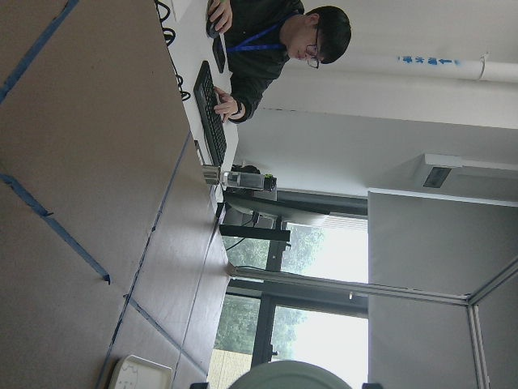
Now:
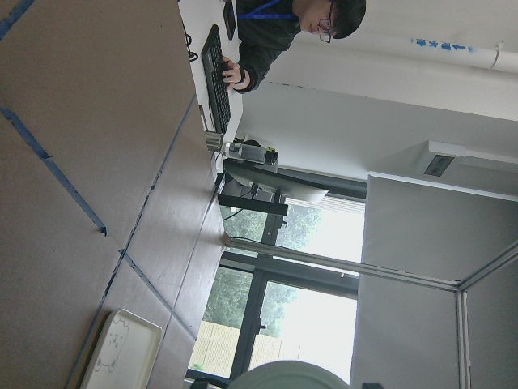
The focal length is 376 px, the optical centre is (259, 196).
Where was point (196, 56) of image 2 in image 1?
[188, 95]
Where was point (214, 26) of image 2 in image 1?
[205, 62]
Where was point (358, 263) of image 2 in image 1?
[366, 284]
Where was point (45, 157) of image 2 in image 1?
[45, 215]
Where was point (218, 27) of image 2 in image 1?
[208, 62]
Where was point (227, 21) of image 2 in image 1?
[216, 55]
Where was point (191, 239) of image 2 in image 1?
[195, 274]
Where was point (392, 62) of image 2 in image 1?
[382, 80]
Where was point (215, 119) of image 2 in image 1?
[212, 151]
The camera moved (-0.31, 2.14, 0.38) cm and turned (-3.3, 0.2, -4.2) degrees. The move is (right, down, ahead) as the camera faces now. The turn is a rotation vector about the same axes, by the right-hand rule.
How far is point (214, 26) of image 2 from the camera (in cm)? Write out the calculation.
In image 1: (205, 62)
Lens distortion: small
Without the rotation = (205, 62) rotated by (3.3, -0.2, 4.2) degrees = (213, 33)
Parallax in y = 33 - 26 = 7 px, too small to triangulate
Depth ≈ 120.2 cm
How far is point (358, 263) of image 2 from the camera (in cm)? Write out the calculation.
In image 1: (366, 284)
Lens distortion: small
Without the rotation = (366, 284) rotated by (3.3, -0.2, 4.2) degrees = (357, 269)
Parallax in y = 269 - 263 = 6 px, too small to triangulate
Depth ≈ 148.3 cm
